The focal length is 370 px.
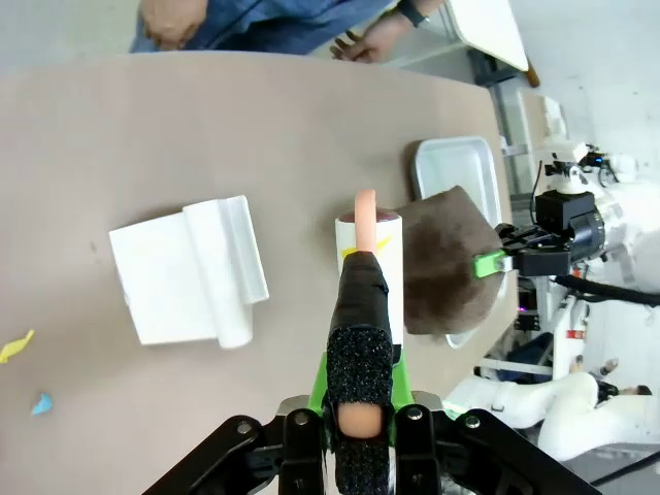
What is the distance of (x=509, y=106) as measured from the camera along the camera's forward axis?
3093 mm

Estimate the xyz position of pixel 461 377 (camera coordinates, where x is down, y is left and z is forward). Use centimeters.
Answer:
(25.1, -26.3, 69.9)

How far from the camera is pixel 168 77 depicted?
12.23 inches

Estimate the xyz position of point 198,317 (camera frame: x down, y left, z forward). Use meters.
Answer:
(0.050, 0.104, 0.279)

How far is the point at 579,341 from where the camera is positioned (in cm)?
201.3

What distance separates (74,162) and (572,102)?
387.8 cm

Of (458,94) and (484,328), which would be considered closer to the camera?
(458,94)

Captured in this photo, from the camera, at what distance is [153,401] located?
0.302 metres

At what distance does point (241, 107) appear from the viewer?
0.368m

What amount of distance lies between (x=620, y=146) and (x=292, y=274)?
3.672 metres

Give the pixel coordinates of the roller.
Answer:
(369, 257)

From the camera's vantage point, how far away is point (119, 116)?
281mm

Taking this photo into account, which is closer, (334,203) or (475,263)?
(475,263)

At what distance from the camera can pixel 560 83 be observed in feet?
9.451

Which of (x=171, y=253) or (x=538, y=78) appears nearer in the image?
(x=171, y=253)

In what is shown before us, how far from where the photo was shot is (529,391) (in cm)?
77.9

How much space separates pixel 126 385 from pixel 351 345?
277 mm

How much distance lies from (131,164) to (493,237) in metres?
0.361
